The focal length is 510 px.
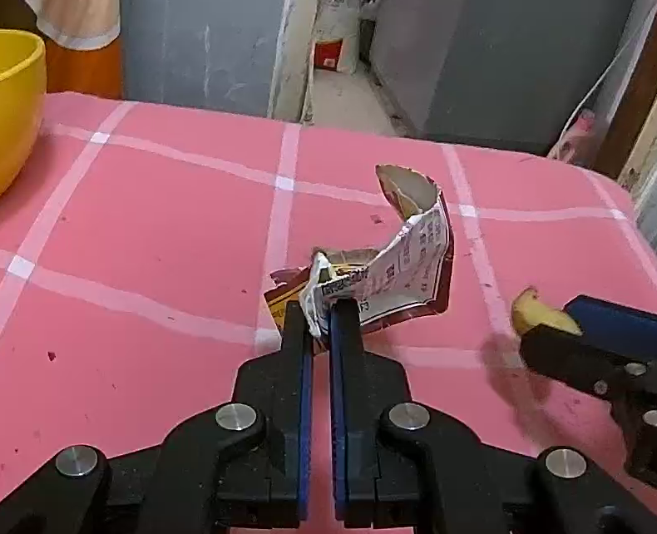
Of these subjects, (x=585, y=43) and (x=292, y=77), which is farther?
(x=585, y=43)

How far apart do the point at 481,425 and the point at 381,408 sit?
4.49 inches

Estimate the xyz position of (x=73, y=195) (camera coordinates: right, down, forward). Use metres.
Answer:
(-0.119, -0.030, 0.216)

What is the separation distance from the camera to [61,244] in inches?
7.65

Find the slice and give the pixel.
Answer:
(536, 313)

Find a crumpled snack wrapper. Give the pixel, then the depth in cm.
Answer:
(395, 265), 12.4 cm

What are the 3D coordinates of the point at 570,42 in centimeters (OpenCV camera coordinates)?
(57.3, -50.2, 100.9)

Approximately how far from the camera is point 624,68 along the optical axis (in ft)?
3.28

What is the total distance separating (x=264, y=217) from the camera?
24.4 centimetres

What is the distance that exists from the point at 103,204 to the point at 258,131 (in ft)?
0.36

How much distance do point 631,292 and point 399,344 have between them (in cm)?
13.5

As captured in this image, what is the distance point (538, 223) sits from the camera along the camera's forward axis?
27.8cm

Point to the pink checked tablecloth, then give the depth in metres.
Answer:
(62, 307), 0.175 metres

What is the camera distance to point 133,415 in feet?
0.51

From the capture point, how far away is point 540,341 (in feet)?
0.55

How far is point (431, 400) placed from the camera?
18.6 centimetres

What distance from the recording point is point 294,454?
7.5 cm

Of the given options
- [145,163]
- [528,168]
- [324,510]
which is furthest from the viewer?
[528,168]

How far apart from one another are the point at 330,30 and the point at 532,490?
1552mm

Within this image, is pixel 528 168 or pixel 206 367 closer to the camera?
pixel 206 367
